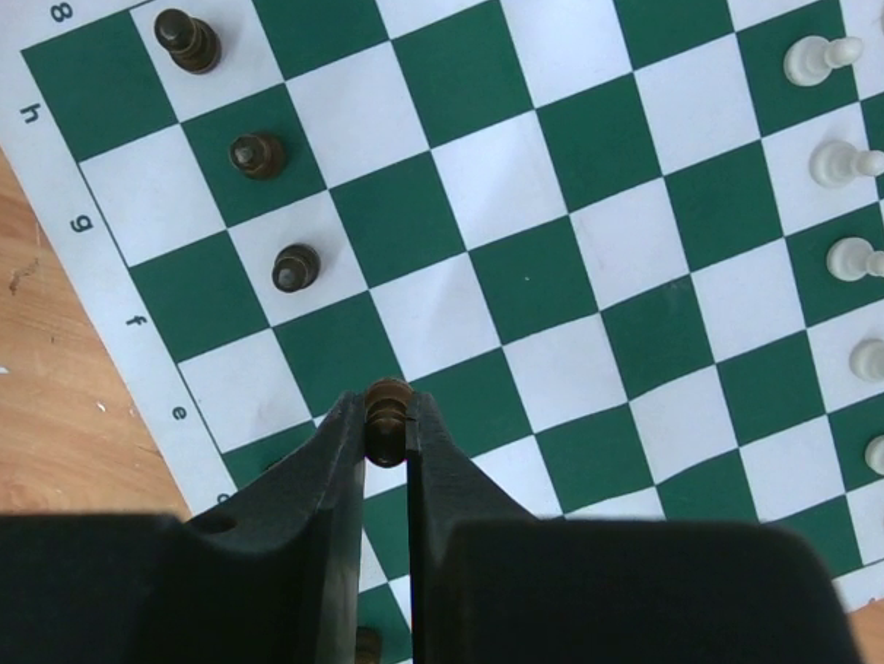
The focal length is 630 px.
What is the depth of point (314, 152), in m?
0.211
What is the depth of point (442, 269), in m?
0.223
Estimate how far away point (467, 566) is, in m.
0.034
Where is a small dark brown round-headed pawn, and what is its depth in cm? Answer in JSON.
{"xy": [185, 34], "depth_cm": 17.9}
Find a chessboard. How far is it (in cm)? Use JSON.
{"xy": [508, 151], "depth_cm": 21.5}
